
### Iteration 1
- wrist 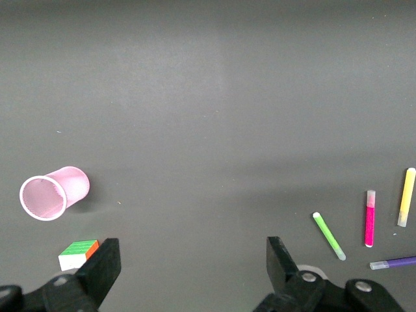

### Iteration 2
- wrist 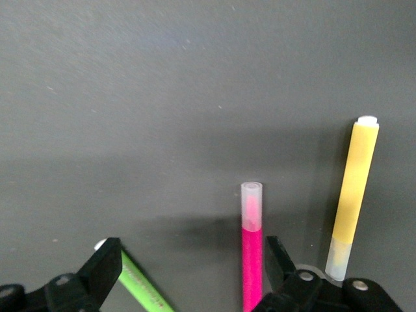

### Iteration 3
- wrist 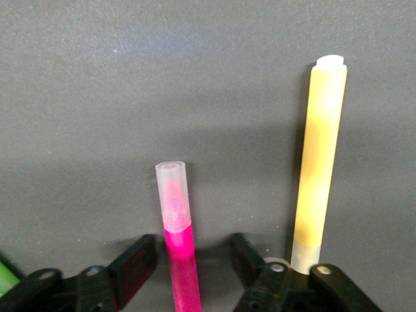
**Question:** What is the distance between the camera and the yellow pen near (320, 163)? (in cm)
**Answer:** 12.6 cm

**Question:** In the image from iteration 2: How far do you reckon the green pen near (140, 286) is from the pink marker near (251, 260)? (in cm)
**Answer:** 9.5 cm

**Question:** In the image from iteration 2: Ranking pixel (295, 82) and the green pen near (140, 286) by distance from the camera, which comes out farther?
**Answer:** The green pen near (140, 286)

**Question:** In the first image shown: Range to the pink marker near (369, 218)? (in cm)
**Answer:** 55.3 cm

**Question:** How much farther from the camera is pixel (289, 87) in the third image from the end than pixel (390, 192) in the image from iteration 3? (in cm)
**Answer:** 36.9 cm

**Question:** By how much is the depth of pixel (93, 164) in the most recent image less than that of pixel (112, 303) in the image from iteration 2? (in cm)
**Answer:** 9.1 cm

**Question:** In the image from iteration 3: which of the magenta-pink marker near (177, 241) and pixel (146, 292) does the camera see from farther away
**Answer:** Pixel (146, 292)

